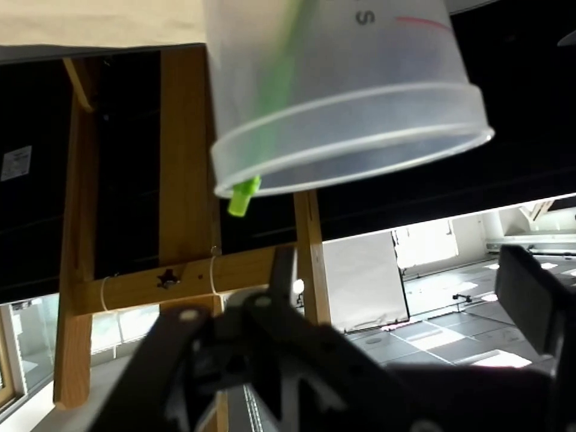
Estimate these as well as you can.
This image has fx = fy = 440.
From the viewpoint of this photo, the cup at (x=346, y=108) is 10.7 centimetres away.
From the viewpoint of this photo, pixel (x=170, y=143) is 88.6 centimetres away.
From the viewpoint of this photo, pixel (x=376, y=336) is 674.1 centimetres away.
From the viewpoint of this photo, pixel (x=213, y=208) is 82.3 centimetres away.
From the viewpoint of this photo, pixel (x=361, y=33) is 11.3 centimetres away.
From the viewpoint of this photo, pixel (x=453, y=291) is 755.6 centimetres away.
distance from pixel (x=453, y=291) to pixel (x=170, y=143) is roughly 751.4 centimetres
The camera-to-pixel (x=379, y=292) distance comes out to 362.2 centimetres.
